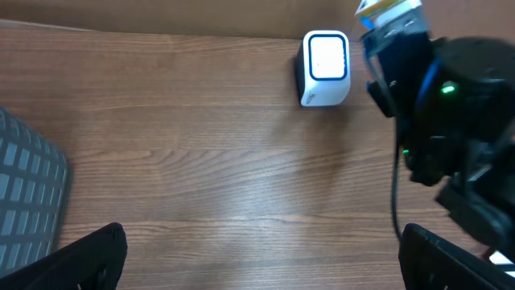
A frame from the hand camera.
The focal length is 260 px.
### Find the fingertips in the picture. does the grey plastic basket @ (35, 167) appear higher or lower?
Higher.

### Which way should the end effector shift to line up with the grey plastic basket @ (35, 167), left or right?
Left.

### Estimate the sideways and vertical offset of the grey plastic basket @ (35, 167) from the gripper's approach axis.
Left 28.4 cm; down 9.7 cm.

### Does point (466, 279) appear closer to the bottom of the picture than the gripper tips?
Yes.

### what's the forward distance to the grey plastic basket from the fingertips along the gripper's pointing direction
21.0 cm.

